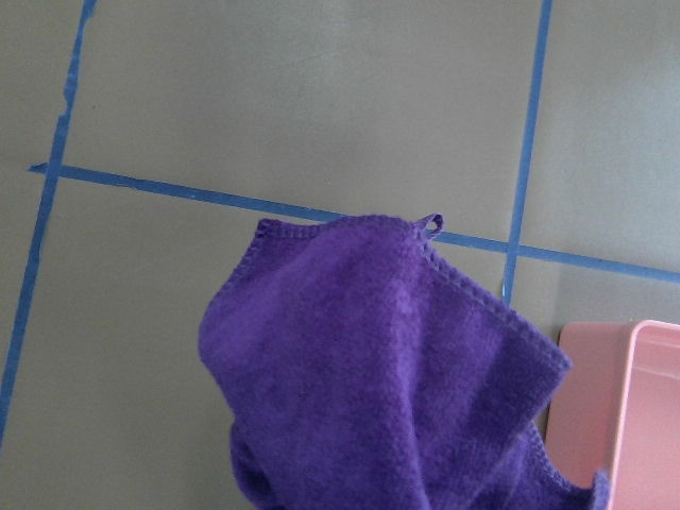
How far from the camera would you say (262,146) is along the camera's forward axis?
0.43 m

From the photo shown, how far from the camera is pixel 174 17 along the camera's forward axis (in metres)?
0.42

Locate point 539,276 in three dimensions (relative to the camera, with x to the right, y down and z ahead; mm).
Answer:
(184, 22, 458)

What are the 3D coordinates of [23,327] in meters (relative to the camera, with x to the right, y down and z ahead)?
(-0.255, 0.060, 0.393)

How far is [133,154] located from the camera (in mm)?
411

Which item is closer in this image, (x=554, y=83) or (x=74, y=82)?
(x=74, y=82)

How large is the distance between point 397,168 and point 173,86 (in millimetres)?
206

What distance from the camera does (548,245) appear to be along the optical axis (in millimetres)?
460

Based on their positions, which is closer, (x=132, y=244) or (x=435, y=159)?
(x=132, y=244)

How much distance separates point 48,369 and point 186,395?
11.1cm

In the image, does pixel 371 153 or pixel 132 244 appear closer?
pixel 132 244

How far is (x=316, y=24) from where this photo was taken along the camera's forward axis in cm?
43.7

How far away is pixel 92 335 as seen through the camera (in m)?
0.40

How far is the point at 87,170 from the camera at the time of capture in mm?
406

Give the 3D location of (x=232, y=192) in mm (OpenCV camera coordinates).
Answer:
(-94, -52, 421)

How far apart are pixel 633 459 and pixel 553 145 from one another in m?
0.30

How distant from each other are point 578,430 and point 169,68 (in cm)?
45.5

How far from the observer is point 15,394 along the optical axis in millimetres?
391

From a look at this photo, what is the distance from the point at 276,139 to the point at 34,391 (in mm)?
285

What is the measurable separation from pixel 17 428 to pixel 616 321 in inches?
20.90

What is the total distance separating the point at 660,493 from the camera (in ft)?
1.51
